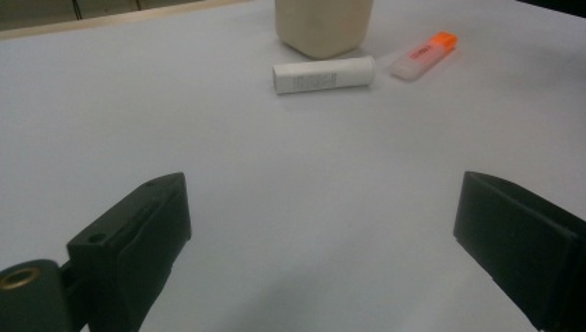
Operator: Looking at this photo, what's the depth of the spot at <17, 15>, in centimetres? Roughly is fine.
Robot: 105 centimetres
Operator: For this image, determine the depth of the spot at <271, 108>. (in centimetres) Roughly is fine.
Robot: 25 centimetres
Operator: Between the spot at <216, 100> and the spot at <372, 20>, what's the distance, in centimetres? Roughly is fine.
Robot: 26 centimetres
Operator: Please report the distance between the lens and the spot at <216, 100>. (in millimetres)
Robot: 251 millimetres
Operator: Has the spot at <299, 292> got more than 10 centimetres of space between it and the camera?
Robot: yes
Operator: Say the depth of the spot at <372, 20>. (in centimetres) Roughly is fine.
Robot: 40 centimetres
